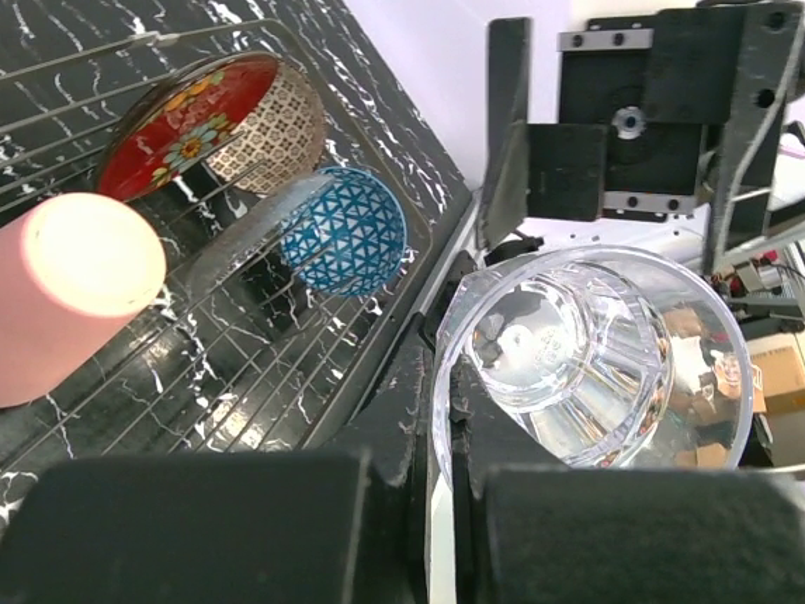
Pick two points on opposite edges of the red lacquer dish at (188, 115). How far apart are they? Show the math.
Real size ≈ 14.4 cm
Edges: (98, 178), (275, 57)
Size in the image = sqrt((275 - 98)^2 + (178 - 57)^2) = 214 px
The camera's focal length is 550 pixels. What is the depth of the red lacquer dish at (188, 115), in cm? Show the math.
Depth = focal length * real size / size in the image = 550 * 14.4 / 214 = 37.0 cm
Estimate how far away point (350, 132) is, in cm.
70.1
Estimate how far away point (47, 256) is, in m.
0.23
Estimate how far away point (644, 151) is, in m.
0.28
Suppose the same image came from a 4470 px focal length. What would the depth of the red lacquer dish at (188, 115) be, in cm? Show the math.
Depth = focal length * real size / size in the image = 4470 * 14.4 / 214 = 300.8 cm
